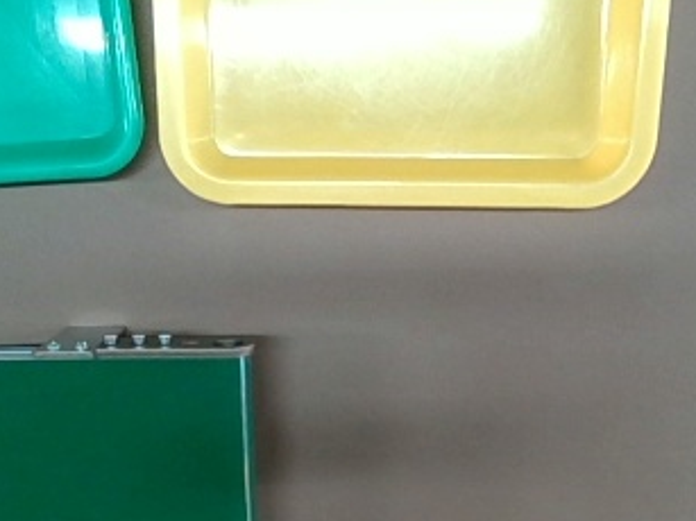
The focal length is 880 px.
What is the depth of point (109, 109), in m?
0.49
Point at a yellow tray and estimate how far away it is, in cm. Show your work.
Position in the image: (406, 19)
Opposite edges: (155, 20), (665, 20)
Size in the image = 665 - 155 = 510 px
Real size: about 26.4 cm
Depth = focal length * real size / size in the image = 880 * 26.4 / 510 = 45.6 cm
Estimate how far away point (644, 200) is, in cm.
49.8
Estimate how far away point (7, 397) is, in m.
0.47
